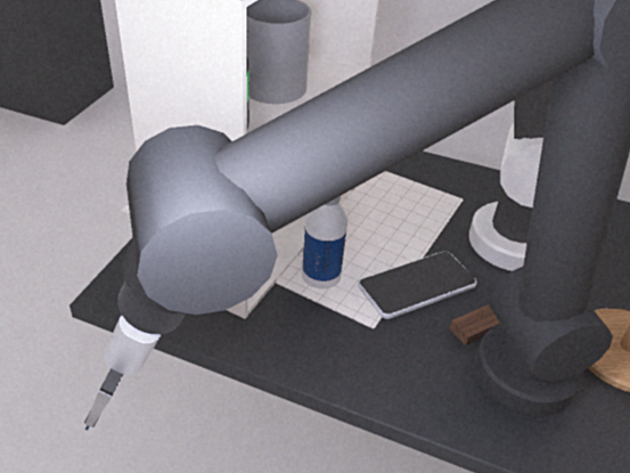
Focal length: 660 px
The distance from the camera to the phone at x=416, y=284 is ninety-three centimetres.
The depth at the bottle at x=325, y=245 is eighty-seven centimetres.
The distance between the lens and the block at x=474, y=325 is eighty-seven centimetres.
Relative to the camera, the mug at x=278, y=49 sits at a depth of eighty-two centimetres.
From the viewpoint, the surface at x=304, y=453 is farther than the surface at x=528, y=331 by approximately eighty-six centimetres.
